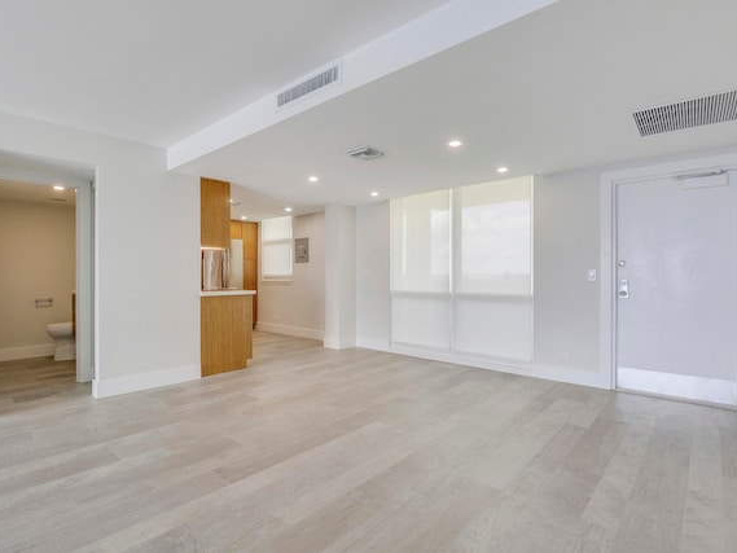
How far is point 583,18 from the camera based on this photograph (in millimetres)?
1711

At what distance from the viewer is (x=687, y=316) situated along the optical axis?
147 inches

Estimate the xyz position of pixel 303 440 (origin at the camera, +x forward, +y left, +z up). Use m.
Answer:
(2.78, 0.47, -1.18)

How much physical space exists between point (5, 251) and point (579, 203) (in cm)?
758

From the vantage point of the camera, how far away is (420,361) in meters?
5.39

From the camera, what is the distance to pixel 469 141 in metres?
3.35

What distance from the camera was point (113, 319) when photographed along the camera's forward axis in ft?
12.6

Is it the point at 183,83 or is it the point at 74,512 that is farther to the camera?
the point at 183,83

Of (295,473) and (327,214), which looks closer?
(295,473)

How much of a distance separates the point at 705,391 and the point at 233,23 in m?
4.85

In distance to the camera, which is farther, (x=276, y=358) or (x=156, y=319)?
(x=276, y=358)

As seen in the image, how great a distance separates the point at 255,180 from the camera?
15.7ft

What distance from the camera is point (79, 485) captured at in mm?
2182

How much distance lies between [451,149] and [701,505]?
299 cm

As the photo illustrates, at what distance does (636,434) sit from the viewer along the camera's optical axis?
294 centimetres

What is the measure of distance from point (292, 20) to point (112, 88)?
1.67 metres

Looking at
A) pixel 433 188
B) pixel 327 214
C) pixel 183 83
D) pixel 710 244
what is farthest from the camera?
pixel 327 214

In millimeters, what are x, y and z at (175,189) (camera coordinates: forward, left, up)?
(4327, 2173, 975)

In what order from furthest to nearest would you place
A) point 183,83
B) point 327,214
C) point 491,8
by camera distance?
point 327,214 → point 183,83 → point 491,8

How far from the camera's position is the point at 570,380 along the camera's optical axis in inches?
171

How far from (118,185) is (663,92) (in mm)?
4639

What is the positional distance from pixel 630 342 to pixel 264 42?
430 cm

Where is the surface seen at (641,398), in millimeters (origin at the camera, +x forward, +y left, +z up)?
(3820, -2690, -1201)
